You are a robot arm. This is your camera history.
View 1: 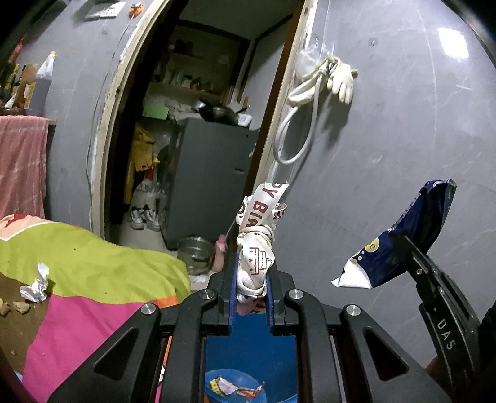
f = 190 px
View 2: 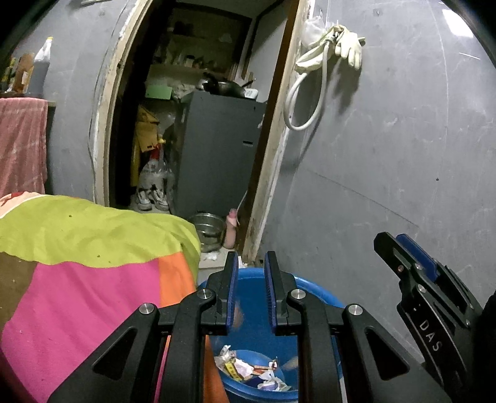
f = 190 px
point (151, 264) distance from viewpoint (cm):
15.7
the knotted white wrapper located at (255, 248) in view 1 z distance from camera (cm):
10.5
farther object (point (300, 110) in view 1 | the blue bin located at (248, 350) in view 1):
point (300, 110) in view 1
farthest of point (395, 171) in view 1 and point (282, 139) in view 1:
point (282, 139) in view 1
